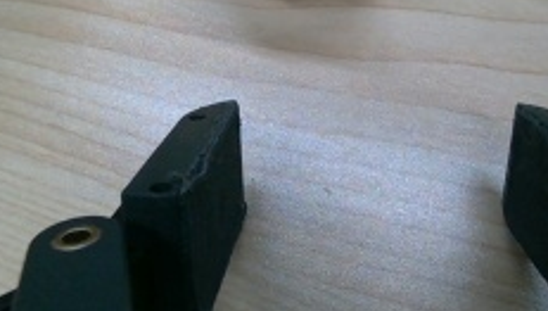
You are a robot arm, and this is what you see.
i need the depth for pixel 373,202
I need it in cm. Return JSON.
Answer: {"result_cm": 10.8}
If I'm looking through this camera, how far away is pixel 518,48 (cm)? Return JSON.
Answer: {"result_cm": 12.2}
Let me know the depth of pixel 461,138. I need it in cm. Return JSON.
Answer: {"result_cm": 11.3}
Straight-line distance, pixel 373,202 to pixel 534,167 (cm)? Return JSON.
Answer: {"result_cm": 3.6}
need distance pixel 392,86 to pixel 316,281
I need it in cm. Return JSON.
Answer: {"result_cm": 4.9}
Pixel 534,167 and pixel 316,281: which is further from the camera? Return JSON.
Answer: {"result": "pixel 316,281"}
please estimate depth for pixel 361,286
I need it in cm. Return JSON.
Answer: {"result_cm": 10.1}
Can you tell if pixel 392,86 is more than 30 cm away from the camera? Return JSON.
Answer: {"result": false}
